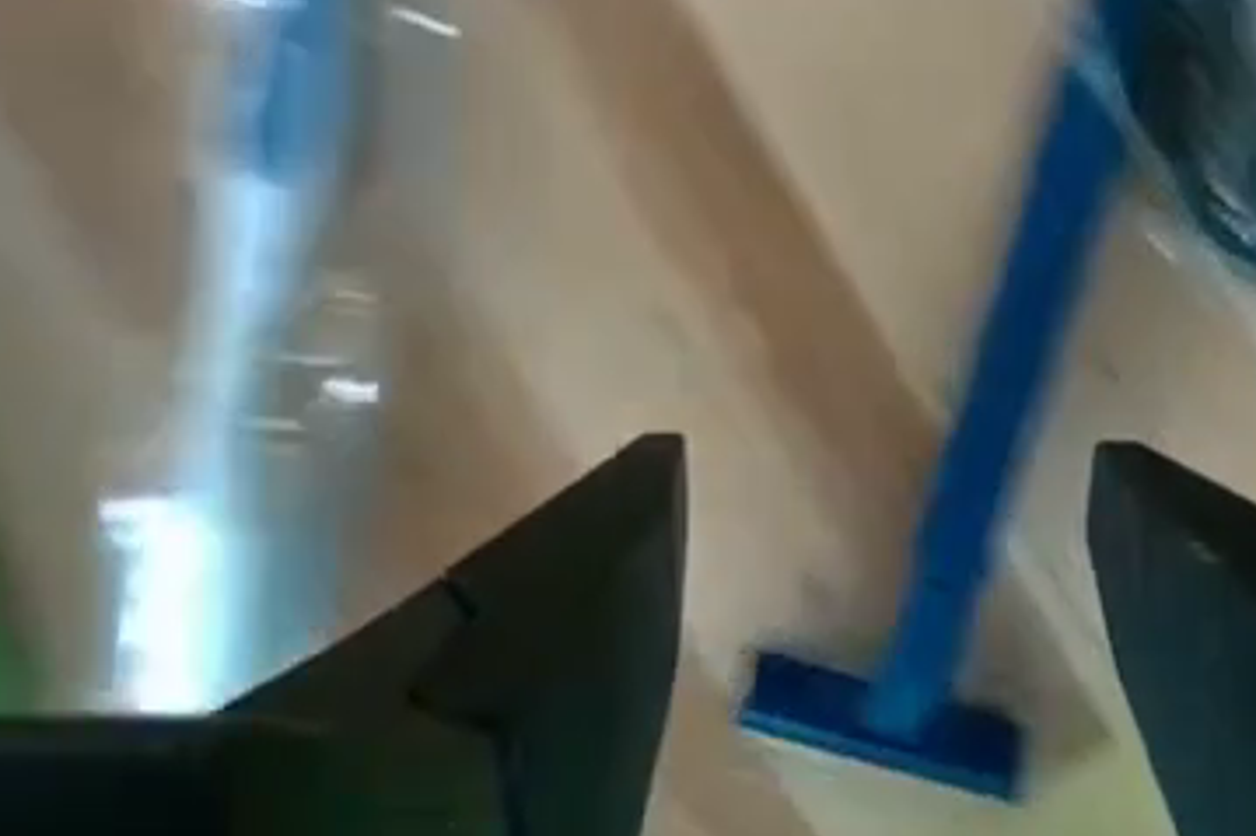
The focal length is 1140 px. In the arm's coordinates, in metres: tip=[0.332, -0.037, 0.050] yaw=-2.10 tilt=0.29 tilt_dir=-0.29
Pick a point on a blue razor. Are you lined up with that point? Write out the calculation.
Blue razor: at (967, 515)
Spot straight below the gripper: (889, 435)
Error right in the picture ≈ 0.011 m
Error up in the picture ≈ -0.010 m
Picture right, in the arm's axes = (cos(yaw), sin(yaw)) = (cos(-2.10), sin(-2.10)) = (-0.505, -0.863)
Picture up, in the arm's axes = (-sin(yaw), cos(yaw)) = (0.863, -0.505)
Move = error right × picture right + error up × picture up = 0.011 × (-0.505, -0.863) + (-0.010) × (0.863, -0.505) = (-0.014, -0.004) m
Goal = tip + move = (0.332, -0.037) + (-0.014, -0.004) = (0.318, -0.041) m
Distance to move = √((-0.014)² + (-0.004)²) = 0.015 m
Lined up (within 0.02 m)? 0.015 < 0.02, so yes
